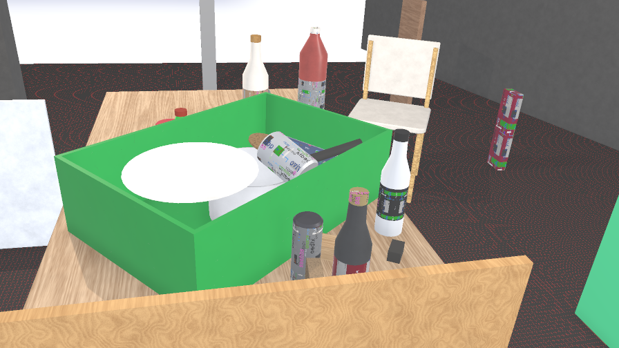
1. distance camera the block at pixel [395, 251]
Round it.
99 centimetres
2. What's the depth to the bottle at pixel [394, 188]? Round it.
103 centimetres
3. Depth reading at the can at pixel [305, 242]? Round it.
87 centimetres
